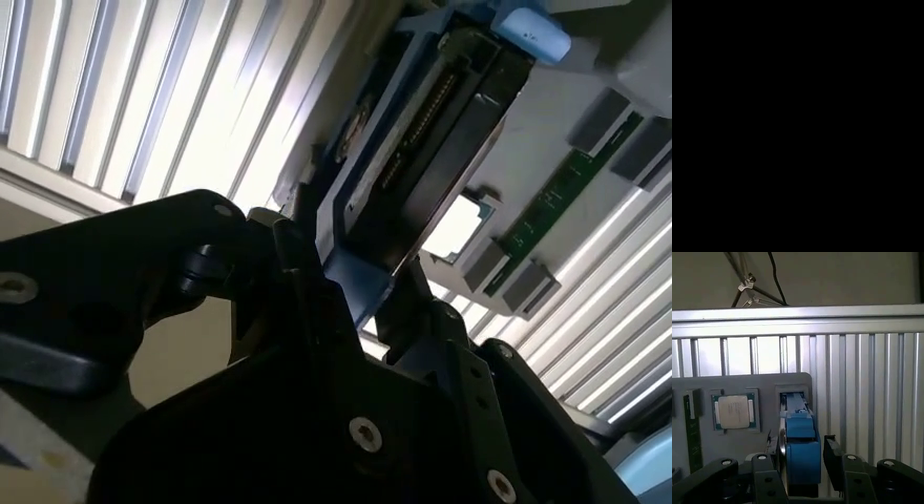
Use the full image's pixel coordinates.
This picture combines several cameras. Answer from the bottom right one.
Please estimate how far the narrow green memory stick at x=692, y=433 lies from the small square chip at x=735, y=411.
That's roughly 6.0 cm.
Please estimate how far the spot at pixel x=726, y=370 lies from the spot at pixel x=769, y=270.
That's roughly 92.3 cm.
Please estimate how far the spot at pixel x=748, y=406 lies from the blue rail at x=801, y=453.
That's roughly 14.5 cm.
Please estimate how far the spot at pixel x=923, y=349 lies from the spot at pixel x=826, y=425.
That's roughly 16.8 cm.
